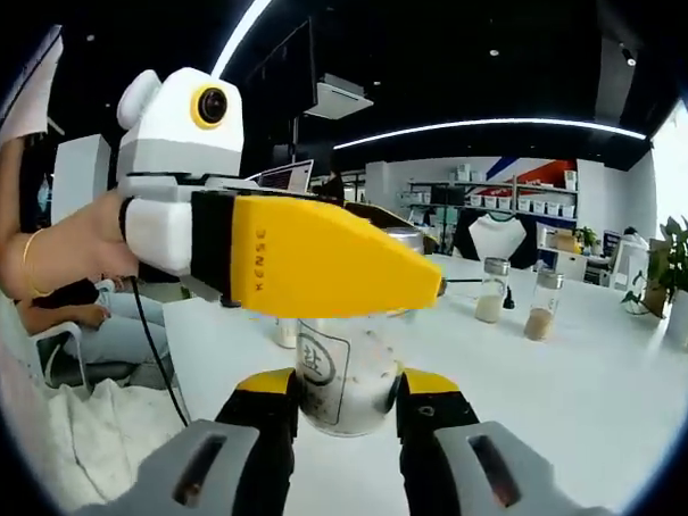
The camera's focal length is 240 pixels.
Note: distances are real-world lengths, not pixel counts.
distance from the spot at pixel (455, 192) to the spot at pixel (520, 110): 1.89 metres
est. distance the spot at pixel (464, 133) to the spot at pixel (187, 268): 5.40 metres
the spot at pixel (455, 192) distance from viewpoint: 3.46 metres
